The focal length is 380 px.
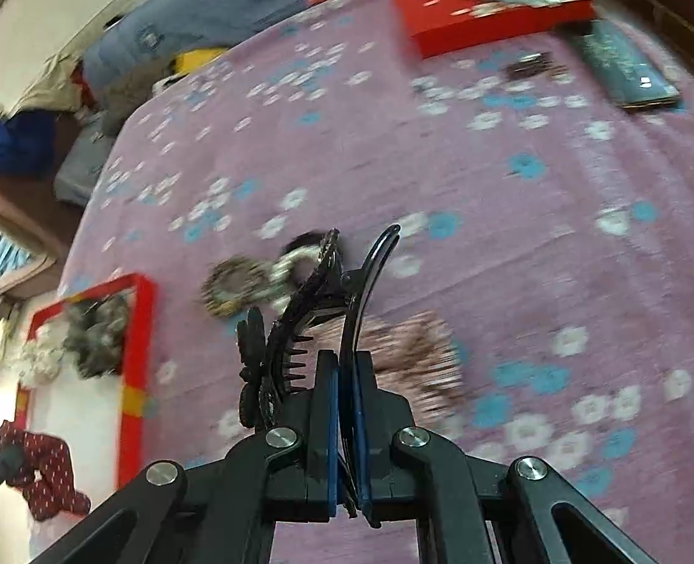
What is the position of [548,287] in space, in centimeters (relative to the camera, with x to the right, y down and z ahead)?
(13.5, 0.5, 23.0)

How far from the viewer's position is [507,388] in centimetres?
21.6

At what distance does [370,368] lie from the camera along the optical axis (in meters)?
0.111

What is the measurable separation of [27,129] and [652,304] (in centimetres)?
219.2

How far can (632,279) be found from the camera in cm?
20.5

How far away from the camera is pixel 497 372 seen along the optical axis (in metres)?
0.223

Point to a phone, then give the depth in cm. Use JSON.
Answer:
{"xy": [624, 66], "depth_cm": 26.1}

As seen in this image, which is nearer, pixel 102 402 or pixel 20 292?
pixel 102 402

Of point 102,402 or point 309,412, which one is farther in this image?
point 102,402

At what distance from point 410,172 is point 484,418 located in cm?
20.8

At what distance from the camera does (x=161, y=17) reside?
127.9cm

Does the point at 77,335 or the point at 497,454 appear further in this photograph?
the point at 77,335

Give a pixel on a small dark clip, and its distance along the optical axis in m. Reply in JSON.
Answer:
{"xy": [534, 68], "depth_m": 0.308}

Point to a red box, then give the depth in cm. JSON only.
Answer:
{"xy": [487, 13], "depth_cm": 32.4}

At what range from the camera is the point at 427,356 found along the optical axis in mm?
222

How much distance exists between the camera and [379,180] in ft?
1.068

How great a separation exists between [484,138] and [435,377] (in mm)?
210

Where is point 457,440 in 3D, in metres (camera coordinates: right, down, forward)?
(0.068, 0.098, 0.214)

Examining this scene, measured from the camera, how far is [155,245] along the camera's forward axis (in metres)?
0.420

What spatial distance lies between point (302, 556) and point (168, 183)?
1.542ft
